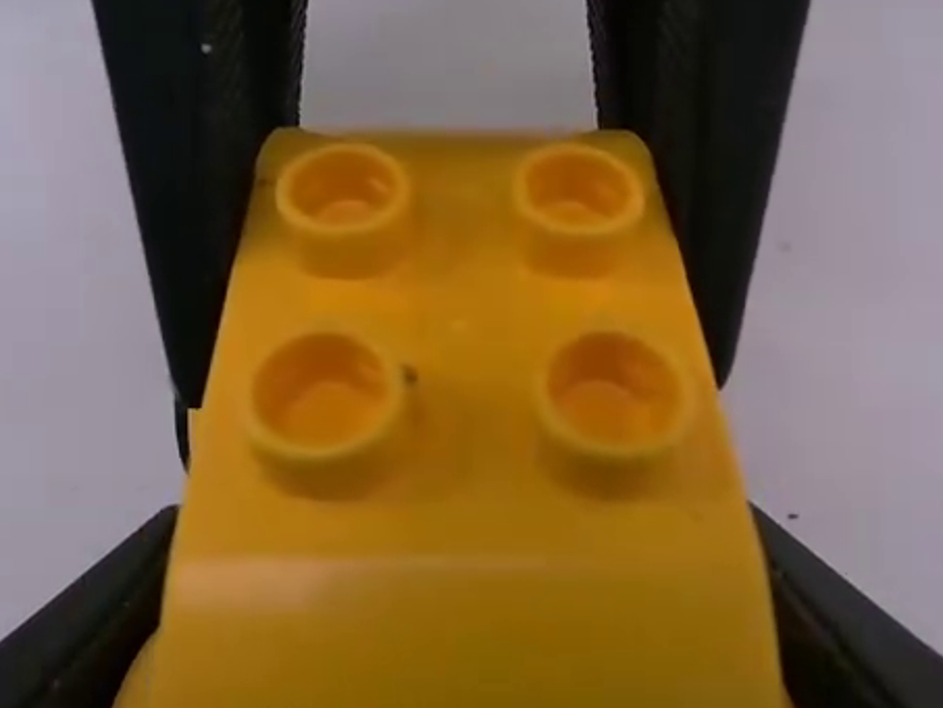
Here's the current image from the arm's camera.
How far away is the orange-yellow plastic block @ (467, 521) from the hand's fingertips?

Approx. 4.7 centimeters.

